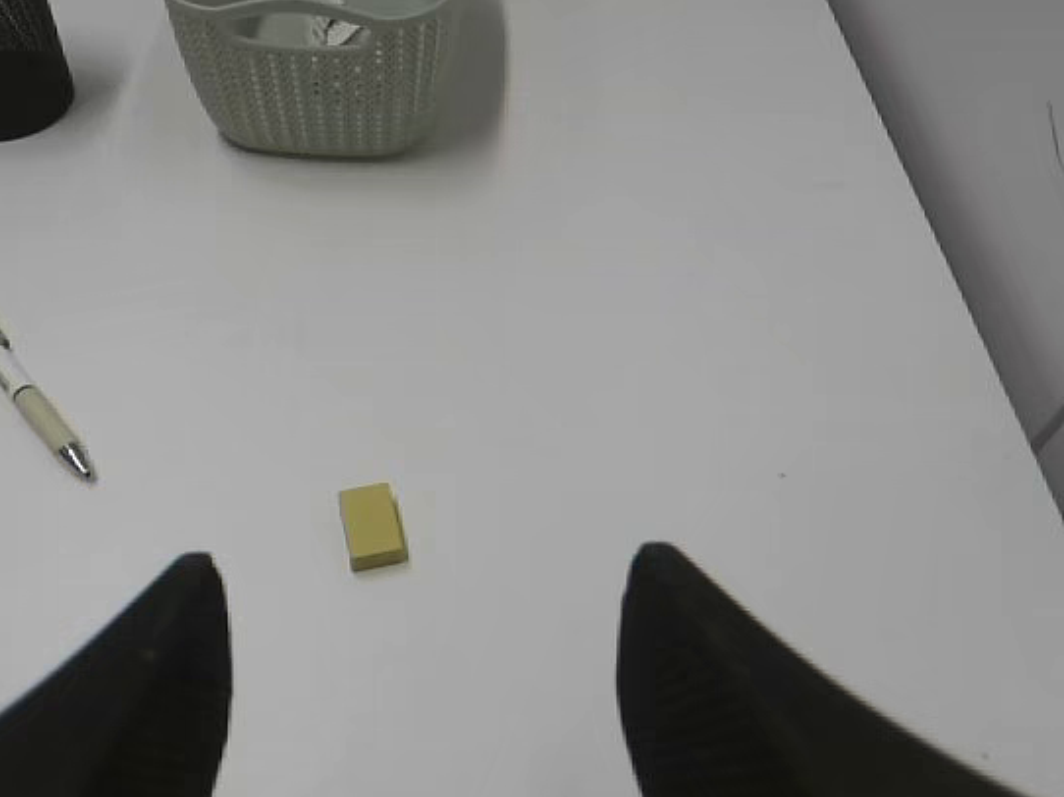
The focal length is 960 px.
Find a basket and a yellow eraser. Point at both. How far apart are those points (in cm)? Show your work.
Basket: at (275, 91), depth ≈ 48.6 cm
Yellow eraser: at (368, 509), depth ≈ 38.0 cm
Difference across the image ≈ 20.8 cm
Depth difference = 48.6 − 38.0 = 10.6 cm
Total distance = √(difference across the image² + depth difference²) = √(20.8² + 10.6²) = 23.3 cm
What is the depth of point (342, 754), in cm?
33.2
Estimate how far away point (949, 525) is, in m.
0.393
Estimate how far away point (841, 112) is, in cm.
55.9
